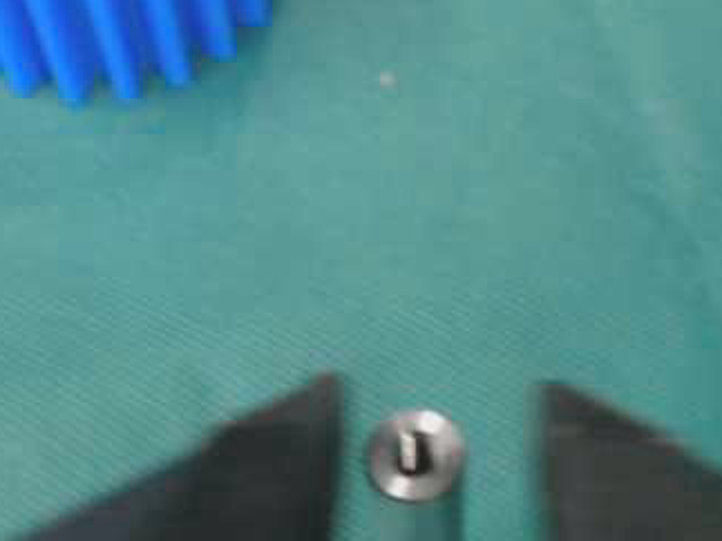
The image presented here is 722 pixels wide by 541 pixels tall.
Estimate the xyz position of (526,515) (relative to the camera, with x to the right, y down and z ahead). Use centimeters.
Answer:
(2.4, 3.5, 20.8)

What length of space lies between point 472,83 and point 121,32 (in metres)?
0.060

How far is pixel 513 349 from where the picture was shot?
22.4cm

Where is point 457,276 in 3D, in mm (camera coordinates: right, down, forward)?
(15, 1, 233)

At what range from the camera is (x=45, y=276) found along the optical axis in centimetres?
23.9

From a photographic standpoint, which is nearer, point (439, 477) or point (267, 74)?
point (439, 477)

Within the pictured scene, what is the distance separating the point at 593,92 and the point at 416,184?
0.036 m

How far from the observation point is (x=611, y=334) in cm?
22.4

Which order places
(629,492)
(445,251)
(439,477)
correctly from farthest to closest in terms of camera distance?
(445,251) > (439,477) > (629,492)

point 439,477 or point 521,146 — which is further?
point 521,146

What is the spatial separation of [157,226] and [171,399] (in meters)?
0.033

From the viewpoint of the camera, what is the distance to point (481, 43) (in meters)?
0.262

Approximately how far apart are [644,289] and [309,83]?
0.071m

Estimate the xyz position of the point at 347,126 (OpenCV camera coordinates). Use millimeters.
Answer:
(-2, -25, 253)

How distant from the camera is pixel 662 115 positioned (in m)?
0.250

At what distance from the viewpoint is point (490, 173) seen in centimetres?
24.5

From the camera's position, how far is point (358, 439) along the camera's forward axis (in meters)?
0.218

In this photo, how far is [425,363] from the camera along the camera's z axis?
0.224 metres

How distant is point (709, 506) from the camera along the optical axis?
0.116 metres

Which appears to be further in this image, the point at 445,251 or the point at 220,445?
the point at 445,251

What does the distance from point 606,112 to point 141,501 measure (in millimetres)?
155

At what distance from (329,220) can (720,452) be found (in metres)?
0.126

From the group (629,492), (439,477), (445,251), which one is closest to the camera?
(629,492)
